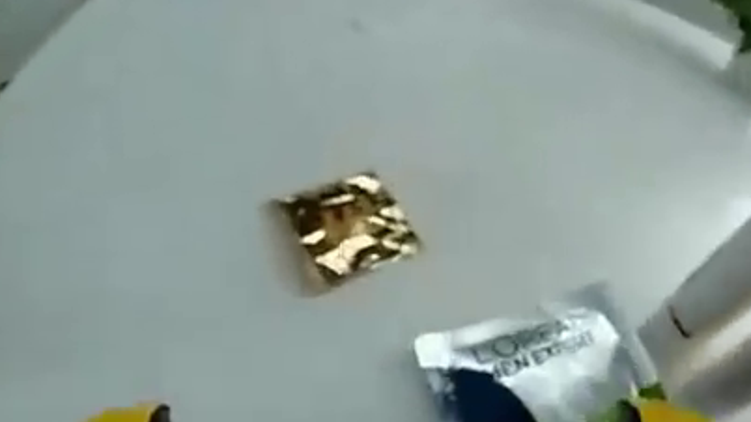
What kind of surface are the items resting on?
A smooth, pale grey-white surface
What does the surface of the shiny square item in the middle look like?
It looks crinkled and metallic, with bright gold highlights and dark brown patches.
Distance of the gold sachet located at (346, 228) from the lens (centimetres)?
20.4 cm
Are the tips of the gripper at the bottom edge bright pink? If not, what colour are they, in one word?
Yellow
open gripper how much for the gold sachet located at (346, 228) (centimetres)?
5.8 cm
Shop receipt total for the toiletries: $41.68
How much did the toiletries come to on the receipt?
$41.68
